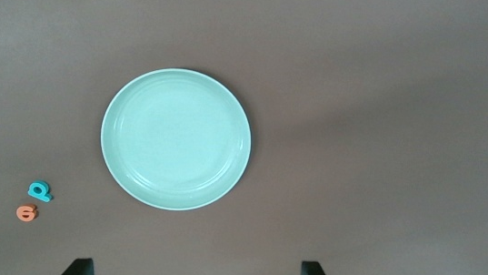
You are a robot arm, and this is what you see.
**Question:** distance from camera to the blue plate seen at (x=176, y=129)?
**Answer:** Around 48.2 cm.

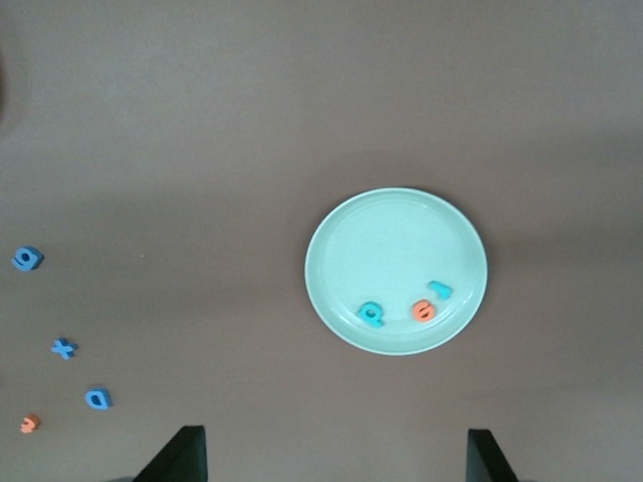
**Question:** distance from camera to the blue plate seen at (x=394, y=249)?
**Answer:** Around 49.5 cm.

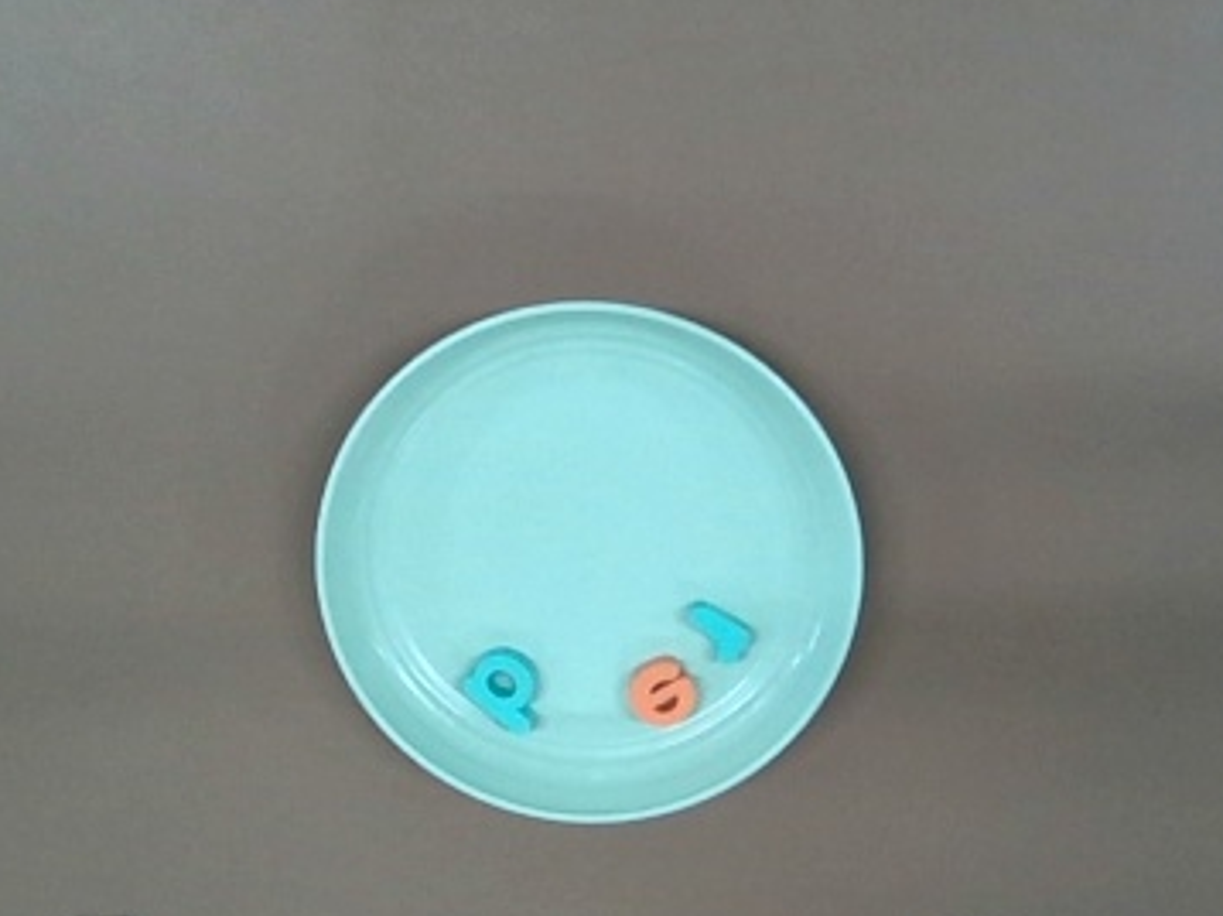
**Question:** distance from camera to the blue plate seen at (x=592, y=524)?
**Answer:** Around 49.5 cm.

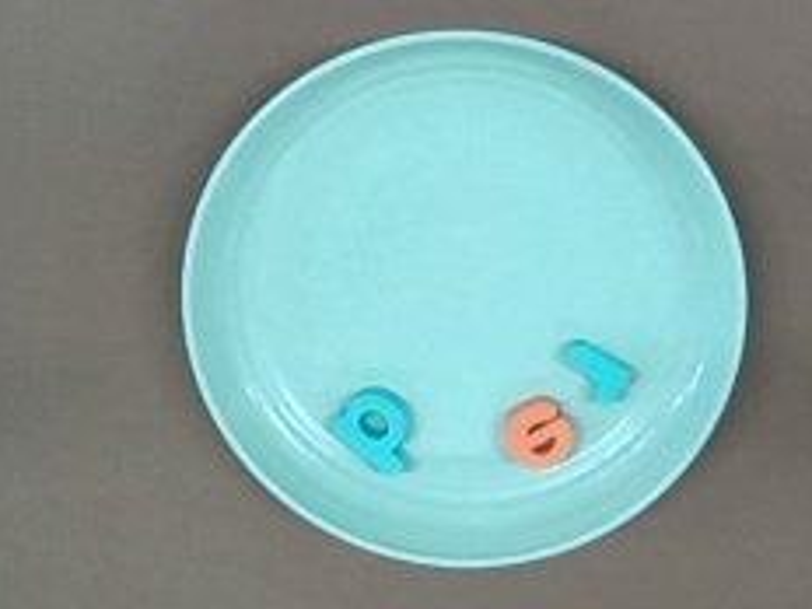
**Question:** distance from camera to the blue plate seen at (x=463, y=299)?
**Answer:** Around 49.6 cm.

